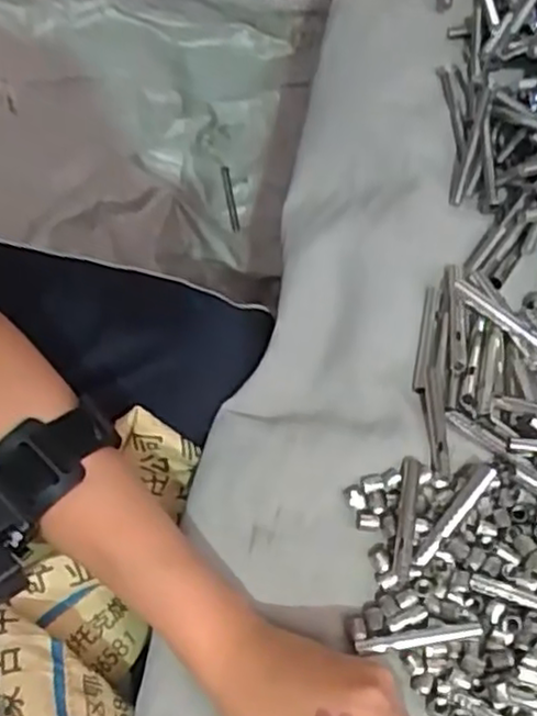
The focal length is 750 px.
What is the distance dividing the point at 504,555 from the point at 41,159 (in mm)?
768

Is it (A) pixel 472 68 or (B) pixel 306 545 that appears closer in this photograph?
(B) pixel 306 545

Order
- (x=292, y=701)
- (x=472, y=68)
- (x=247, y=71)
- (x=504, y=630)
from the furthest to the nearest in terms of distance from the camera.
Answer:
(x=247, y=71) > (x=472, y=68) > (x=504, y=630) > (x=292, y=701)

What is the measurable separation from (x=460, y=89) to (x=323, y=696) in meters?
0.404

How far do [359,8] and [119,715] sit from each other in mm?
491

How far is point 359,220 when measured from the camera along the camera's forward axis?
47.9 cm

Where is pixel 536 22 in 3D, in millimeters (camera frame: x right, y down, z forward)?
(185, -219, 561)

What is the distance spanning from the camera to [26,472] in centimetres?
32.6

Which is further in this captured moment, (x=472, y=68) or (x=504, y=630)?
(x=472, y=68)

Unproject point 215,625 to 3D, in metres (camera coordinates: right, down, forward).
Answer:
(-0.024, 0.122, 0.321)

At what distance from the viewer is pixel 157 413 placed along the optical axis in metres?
0.426

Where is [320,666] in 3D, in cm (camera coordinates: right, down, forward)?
(2.3, 13.9, 31.2)

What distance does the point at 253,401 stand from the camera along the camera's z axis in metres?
0.425

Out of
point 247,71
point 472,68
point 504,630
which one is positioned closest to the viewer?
point 504,630

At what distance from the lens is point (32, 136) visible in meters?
0.964

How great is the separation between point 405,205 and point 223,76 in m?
0.592

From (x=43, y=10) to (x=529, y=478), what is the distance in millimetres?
827

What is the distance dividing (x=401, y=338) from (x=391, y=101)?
6.76 inches

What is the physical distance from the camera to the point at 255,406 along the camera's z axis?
42.4 cm

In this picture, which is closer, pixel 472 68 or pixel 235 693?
pixel 235 693

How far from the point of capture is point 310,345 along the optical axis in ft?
1.442

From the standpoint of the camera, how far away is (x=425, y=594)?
14.78 inches

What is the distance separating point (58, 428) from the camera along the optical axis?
34.0 cm
